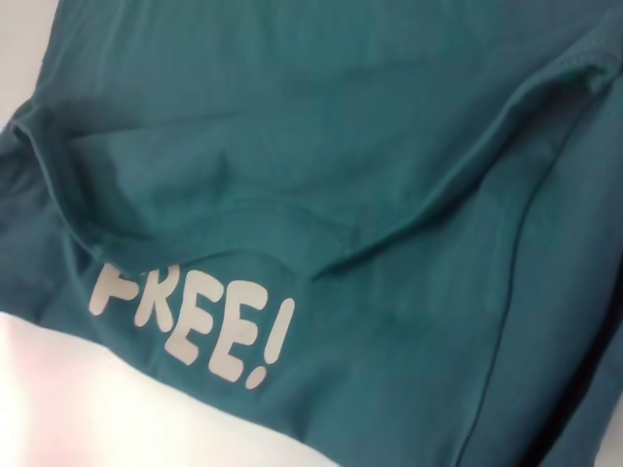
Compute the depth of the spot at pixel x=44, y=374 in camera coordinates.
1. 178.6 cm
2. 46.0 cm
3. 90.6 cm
2.
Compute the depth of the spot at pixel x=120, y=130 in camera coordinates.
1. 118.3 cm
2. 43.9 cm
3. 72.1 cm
2.
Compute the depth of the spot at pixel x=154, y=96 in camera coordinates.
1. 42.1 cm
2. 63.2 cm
1.
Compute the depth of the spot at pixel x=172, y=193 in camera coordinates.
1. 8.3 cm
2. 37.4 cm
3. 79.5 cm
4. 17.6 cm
2.
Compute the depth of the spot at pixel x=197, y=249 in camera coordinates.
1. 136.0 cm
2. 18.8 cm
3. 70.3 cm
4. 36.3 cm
4.
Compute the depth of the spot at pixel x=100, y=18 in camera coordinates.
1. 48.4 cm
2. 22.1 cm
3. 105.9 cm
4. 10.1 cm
1.
